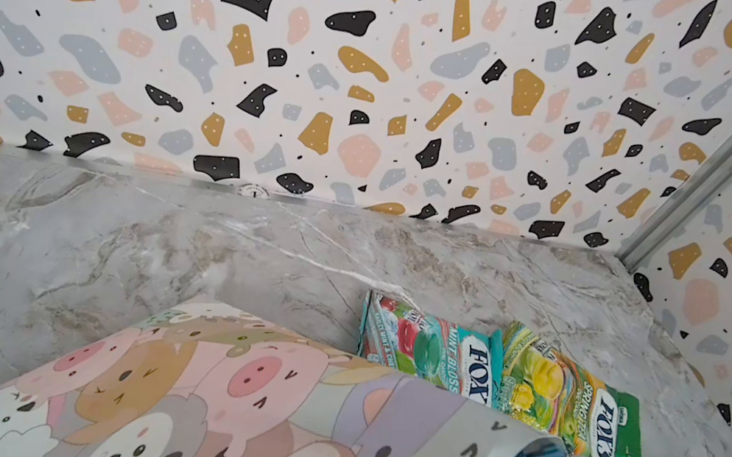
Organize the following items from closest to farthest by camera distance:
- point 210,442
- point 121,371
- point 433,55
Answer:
point 210,442 → point 121,371 → point 433,55

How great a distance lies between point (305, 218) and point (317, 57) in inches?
6.84

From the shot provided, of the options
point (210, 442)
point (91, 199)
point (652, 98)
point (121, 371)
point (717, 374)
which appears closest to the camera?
point (210, 442)

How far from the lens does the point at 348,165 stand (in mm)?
640

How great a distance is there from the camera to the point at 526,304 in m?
0.654

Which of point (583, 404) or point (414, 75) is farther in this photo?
point (414, 75)

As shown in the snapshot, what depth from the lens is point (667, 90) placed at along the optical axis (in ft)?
2.167

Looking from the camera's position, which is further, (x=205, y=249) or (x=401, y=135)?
(x=401, y=135)

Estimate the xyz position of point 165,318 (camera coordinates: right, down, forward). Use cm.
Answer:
(-12.6, 5.3, 29.5)

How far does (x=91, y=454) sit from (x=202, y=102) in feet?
1.362

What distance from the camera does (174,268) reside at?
1.553 feet

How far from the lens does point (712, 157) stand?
2.468ft

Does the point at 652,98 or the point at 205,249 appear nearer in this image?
the point at 205,249

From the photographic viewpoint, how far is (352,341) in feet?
1.640

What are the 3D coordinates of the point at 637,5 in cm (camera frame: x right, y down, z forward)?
(28.5, -22.1, 57.5)

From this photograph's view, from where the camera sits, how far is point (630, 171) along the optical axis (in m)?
0.744

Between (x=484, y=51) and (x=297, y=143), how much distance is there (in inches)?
9.15

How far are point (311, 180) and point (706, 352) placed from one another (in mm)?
600

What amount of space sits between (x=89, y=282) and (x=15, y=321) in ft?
0.216

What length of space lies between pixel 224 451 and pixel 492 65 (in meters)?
0.515

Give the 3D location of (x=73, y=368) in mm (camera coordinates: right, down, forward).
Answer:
(-160, 71, 251)

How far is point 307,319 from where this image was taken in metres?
0.497

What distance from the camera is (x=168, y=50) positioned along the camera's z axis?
494 mm
